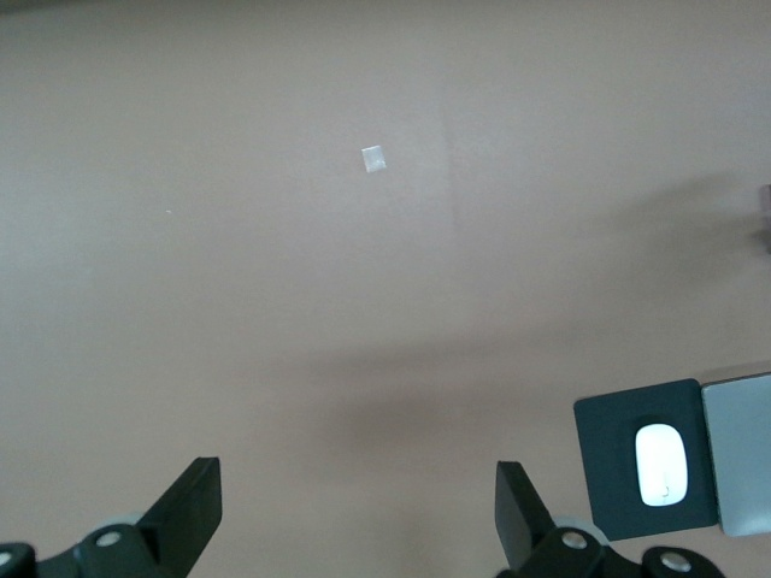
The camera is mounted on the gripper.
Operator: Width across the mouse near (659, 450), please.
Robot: ~59 mm
